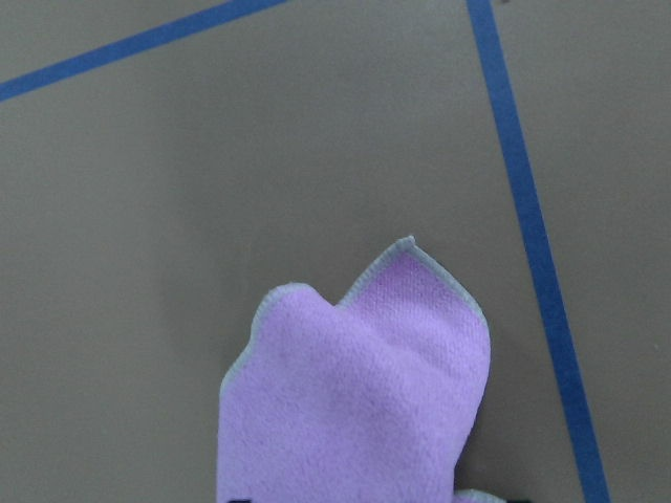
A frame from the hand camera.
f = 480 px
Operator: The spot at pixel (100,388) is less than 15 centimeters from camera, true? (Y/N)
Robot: N.
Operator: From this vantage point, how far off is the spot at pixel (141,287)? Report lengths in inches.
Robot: ~9.9 inches.
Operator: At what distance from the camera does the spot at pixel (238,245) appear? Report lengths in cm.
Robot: ~24.0 centimeters.
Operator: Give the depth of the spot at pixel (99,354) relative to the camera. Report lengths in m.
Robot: ~0.255 meters.
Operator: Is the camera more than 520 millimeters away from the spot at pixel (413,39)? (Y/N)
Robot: N.
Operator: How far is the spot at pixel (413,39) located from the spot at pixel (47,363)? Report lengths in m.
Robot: ~0.252 meters.
